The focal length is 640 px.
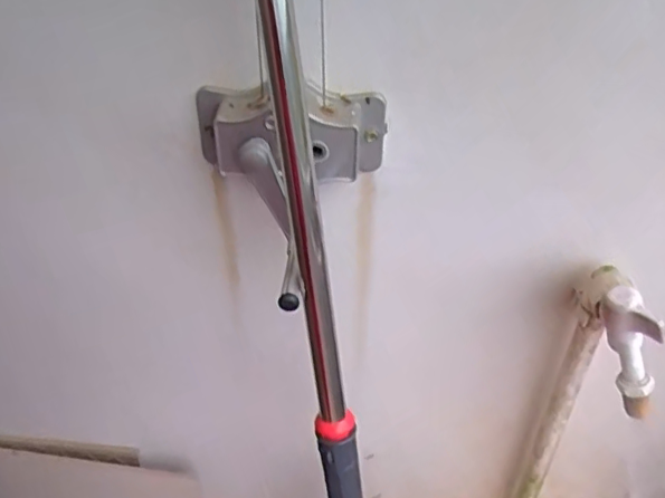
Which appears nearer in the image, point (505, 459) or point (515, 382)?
point (515, 382)

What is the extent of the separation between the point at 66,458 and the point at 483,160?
1.847 ft

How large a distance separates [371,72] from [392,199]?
11.8 centimetres

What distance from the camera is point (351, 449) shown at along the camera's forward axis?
20.60 inches

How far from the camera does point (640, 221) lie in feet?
1.652

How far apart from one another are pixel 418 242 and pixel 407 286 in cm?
5.1

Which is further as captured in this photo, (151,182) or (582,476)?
(582,476)

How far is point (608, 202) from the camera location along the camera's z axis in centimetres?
50.3

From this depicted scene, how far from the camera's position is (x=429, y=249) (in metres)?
0.554

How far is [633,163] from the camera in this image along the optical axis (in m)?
0.485

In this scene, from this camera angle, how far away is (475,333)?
60.2 cm

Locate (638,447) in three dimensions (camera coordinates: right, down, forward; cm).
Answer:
(32.0, 20.8, 67.0)

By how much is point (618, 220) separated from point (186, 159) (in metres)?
0.344

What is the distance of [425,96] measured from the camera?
1.511ft

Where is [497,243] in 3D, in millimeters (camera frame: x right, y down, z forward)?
(141, -4, 543)

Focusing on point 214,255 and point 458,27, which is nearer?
point 458,27

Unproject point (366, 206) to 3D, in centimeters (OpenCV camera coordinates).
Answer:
(2.8, -3.5, 52.4)

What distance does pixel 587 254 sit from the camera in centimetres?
52.7

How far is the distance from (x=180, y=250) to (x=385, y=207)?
20.4 centimetres

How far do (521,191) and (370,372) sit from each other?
0.244 meters

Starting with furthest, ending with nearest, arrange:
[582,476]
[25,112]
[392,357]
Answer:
[582,476]
[392,357]
[25,112]

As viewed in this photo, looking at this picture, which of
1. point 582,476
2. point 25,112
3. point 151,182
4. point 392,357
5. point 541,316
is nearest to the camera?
point 25,112

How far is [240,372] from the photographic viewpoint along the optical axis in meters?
0.722
